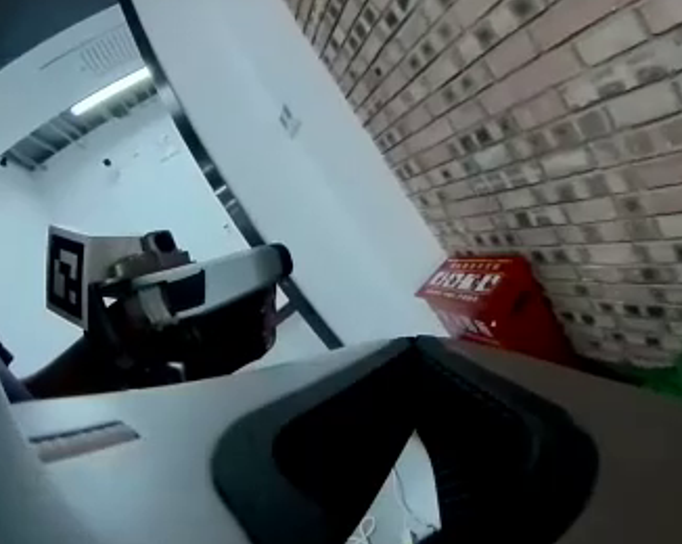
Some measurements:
How far away from the viewer does point (327, 111) sit? In millimetres, please. 1048
Estimate the distance from the camera to point (316, 390). In millimetres, please. 85
Tell me the distance from the viewpoint to point (266, 432). In millimetres, please. 66
farther from camera: point (157, 224) than point (423, 195)? Reply YES or NO. YES
Let me know the depth of point (254, 218). In millimetres, please. 1168
Tell me the distance from the camera to point (390, 258). In millimetres, please. 1119
So how far is point (423, 195) from point (327, 111)? In millimetres, please. 462
